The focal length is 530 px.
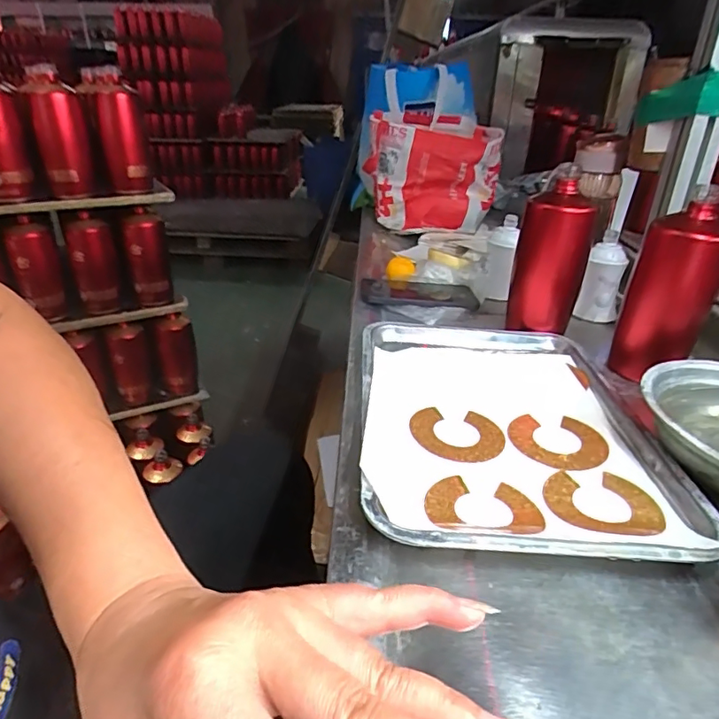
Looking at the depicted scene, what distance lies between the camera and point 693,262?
1.767 feet

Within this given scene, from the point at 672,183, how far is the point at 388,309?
0.40 metres

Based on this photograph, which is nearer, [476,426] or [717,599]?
[717,599]

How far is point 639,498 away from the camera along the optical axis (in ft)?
1.36

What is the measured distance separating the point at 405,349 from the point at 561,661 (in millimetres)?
375

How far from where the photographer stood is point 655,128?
0.66 m

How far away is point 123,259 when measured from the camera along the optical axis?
1048 millimetres

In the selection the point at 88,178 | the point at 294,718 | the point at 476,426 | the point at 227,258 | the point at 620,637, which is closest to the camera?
the point at 294,718

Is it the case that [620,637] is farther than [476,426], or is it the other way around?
[476,426]

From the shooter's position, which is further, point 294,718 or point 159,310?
point 159,310

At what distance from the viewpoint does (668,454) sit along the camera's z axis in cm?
44.7

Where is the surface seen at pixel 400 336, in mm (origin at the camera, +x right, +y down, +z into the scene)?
(49, -27, 629)

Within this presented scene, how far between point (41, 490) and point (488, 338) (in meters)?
0.50

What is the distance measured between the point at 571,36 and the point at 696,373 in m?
1.65

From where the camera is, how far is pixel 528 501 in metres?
0.40

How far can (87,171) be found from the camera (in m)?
0.95

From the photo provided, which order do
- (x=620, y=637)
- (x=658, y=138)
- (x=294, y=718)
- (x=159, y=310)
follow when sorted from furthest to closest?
1. (x=159, y=310)
2. (x=658, y=138)
3. (x=620, y=637)
4. (x=294, y=718)

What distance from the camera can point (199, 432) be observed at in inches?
45.97

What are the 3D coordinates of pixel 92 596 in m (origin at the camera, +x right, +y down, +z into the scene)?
(-0.107, 0.095, 0.214)

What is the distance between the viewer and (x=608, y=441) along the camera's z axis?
0.48m

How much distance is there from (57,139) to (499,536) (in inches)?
38.46

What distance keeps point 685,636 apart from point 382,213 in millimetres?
954

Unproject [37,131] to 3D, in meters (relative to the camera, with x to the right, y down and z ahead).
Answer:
(-0.553, -0.392, 0.914)
